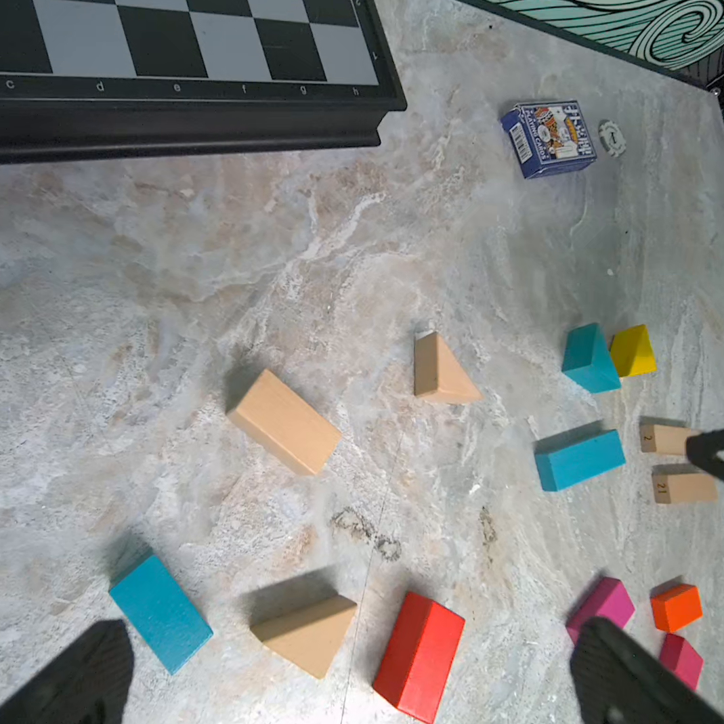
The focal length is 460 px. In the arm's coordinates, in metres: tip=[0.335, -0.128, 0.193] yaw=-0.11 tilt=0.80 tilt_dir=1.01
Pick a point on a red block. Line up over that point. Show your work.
Red block: at (417, 655)
Going straight down, the gripper lands at: (215, 548)
Offset right in the picture ≈ 0.115 m
Offset up in the picture ≈ -0.060 m
Picture right, in the arm's axes = (cos(yaw), sin(yaw)) = (cos(-0.11), sin(-0.11)) = (0.994, -0.110)
Picture up, in the arm's axes = (-sin(yaw), cos(yaw)) = (0.110, 0.994)
Move = offset right · picture right + offset up · picture up = 0.115 · (0.994, -0.110) + (-0.060) · (0.110, 0.994) = (0.108, -0.072) m
Target = tip + move = (0.335, -0.128) + (0.108, -0.072) = (0.443, -0.200) m
Length of the move = √(0.108² + (-0.072)²) = 0.130 m
Already lined up (within 0.02 m)? 0.130 ≥ 0.02, so no
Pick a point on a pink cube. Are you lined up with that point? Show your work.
Pink cube: at (607, 602)
Going straight down, the gripper lands at: (215, 548)
Offset right in the picture ≈ 0.299 m
Offset up in the picture ≈ -0.050 m
Picture right, in the arm's axes = (cos(yaw), sin(yaw)) = (cos(-0.11), sin(-0.11)) = (0.994, -0.110)
Picture up, in the arm's axes = (-sin(yaw), cos(yaw)) = (0.110, 0.994)
Move = offset right · picture right + offset up · picture up = 0.299 · (0.994, -0.110) + (-0.050) · (0.110, 0.994) = (0.292, -0.083) m
Target = tip + move = (0.335, -0.128) + (0.292, -0.083) = (0.627, -0.211) m
Length of the move = √(0.292² + (-0.083)²) = 0.304 m
Lined up (within 0.02 m)? 0.304 ≥ 0.02, so no
